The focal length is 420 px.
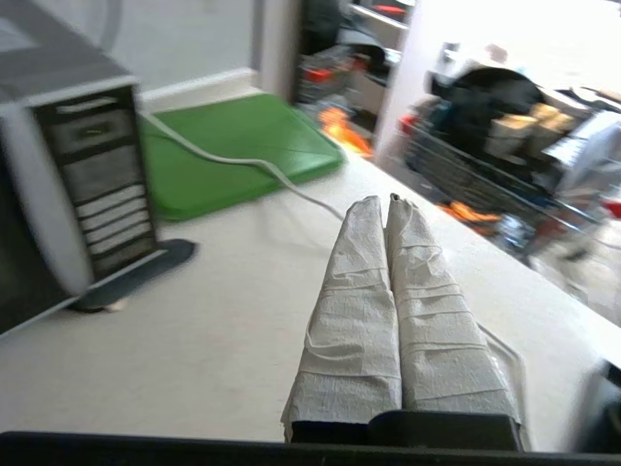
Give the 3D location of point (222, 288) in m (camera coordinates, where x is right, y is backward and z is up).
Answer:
(-0.125, -0.605, -0.080)

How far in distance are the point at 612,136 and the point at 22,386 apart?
1258mm

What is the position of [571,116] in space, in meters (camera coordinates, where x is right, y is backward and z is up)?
(0.716, -1.093, 0.321)

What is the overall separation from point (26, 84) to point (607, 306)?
2126 mm

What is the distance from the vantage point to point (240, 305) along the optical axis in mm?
589

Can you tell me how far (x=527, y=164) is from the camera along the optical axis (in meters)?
1.081

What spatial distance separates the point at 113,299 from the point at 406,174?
1049 millimetres

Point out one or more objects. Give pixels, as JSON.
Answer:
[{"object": "white cable", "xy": [236, 162]}]

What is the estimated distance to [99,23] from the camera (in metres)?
0.724

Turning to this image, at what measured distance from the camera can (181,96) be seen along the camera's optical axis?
91.0 centimetres

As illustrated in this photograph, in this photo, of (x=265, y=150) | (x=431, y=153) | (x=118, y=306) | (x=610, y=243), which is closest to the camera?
(x=118, y=306)

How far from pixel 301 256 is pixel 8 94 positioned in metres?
0.408

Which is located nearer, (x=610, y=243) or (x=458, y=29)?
(x=458, y=29)

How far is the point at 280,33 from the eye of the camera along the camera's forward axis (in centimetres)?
104.7

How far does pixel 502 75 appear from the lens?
117.1cm

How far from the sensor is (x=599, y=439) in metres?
0.497

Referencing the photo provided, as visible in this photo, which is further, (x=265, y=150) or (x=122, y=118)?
(x=265, y=150)

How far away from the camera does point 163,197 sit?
699 mm
